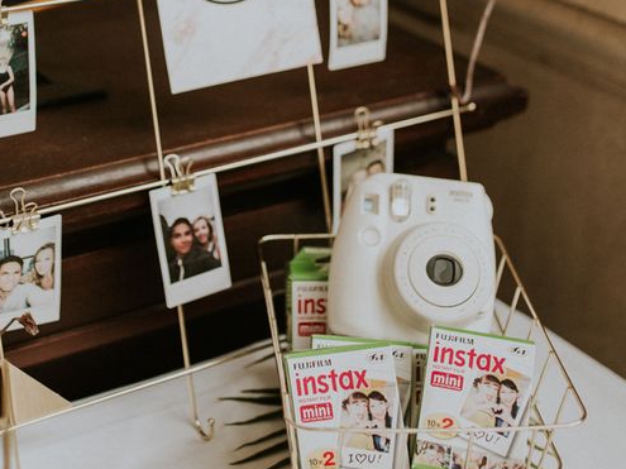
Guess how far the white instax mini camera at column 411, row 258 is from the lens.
104.0 cm
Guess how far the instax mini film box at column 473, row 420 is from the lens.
99.8 cm
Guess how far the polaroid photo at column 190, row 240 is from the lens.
111.3 cm
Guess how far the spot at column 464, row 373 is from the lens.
100.3 cm
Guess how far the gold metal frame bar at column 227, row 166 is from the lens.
112.9 cm
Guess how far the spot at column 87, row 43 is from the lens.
134.4 cm
